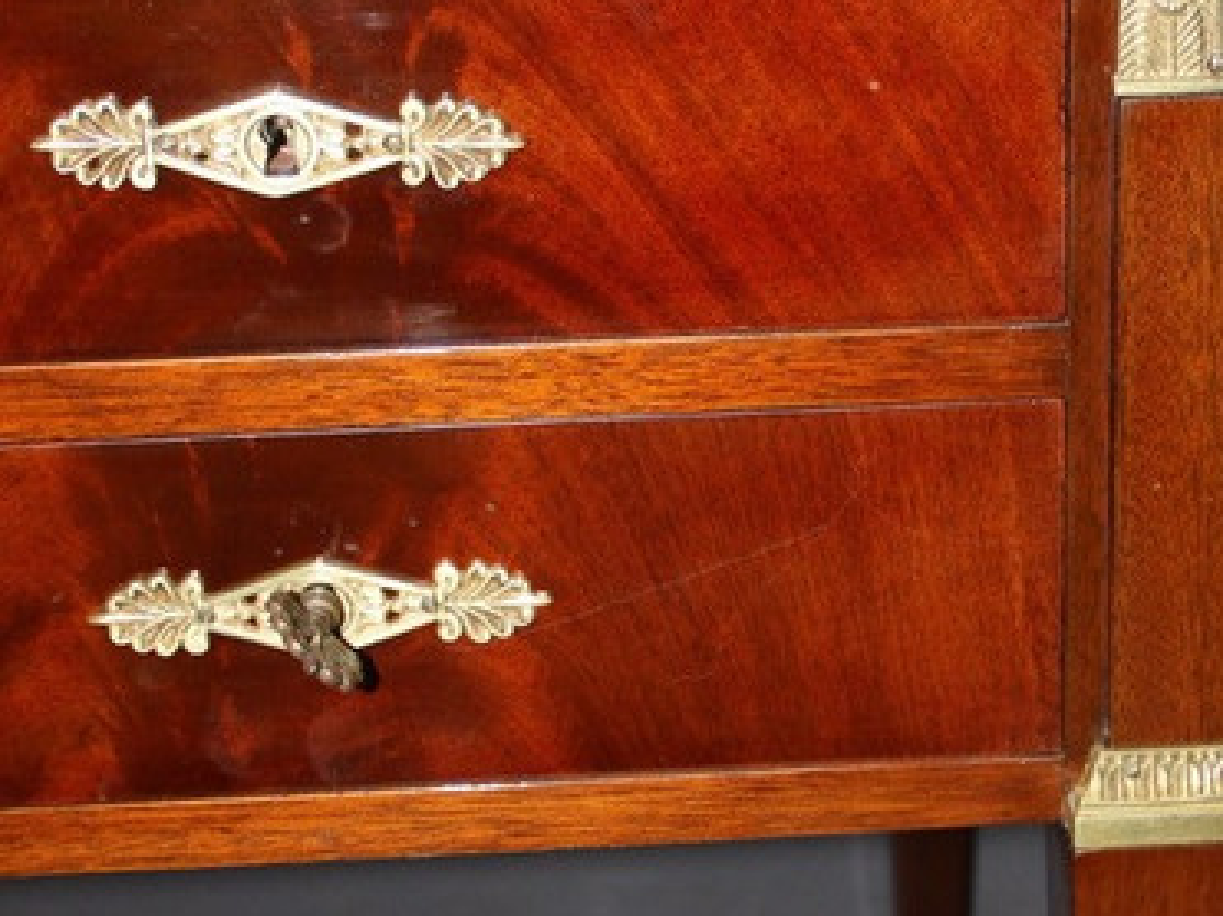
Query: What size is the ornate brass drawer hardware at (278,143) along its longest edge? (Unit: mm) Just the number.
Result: 120
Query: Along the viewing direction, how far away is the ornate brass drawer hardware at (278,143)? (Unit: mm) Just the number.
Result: 1089
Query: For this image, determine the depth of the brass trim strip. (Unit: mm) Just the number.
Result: 1172
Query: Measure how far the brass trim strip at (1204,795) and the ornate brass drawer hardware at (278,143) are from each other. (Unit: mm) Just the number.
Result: 298
